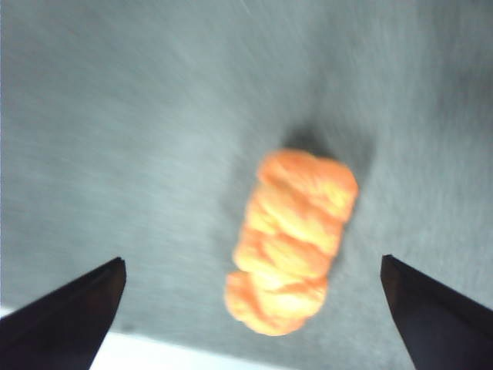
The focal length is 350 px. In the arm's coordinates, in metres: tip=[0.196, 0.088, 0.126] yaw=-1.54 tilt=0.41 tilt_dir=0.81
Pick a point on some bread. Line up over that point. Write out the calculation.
Bread: pixel (293, 240)
Where the gripper would land: (290, 228)
Error right in the picture ~ 0.003 m
Error up in the picture ~ -0.006 m
Picture right, in the arm's axes = (cos(yaw), sin(yaw)) = (cos(-1.54), sin(-1.54)) = (0.031, -1.000)
Picture up, in the arm's axes = (-sin(yaw), cos(yaw)) = (1.000, 0.031)
Move = error right * picture right + error up * picture up = 0.003 * (0.031, -1.000) + (-0.006) * (1.000, 0.031) = (-0.006, -0.003) m
New position = tip + move = (0.196, 0.088) + (-0.006, -0.003) = (0.190, 0.085) m
Length of the move = sqrt((-0.006)**2 + (-0.003)**2) = 0.007 m
Already lined up (within 0.02 m)? 0.007 < 0.02, so yes
